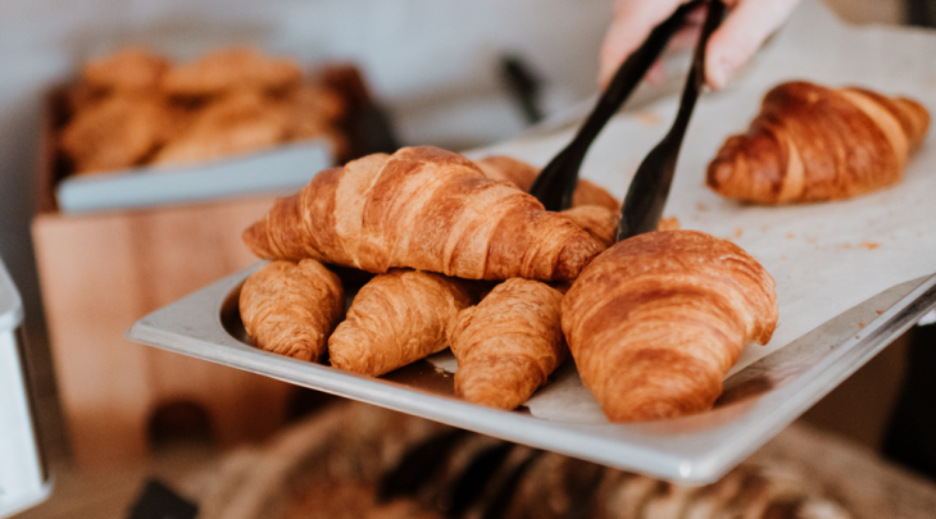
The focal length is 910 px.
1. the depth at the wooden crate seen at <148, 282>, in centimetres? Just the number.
78
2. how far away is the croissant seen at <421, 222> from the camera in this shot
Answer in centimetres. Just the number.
37
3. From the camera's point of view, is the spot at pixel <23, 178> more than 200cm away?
No.
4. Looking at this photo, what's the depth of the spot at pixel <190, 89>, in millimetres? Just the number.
1016
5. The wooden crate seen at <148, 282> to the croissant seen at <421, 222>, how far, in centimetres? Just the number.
48
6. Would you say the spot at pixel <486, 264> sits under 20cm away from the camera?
No.
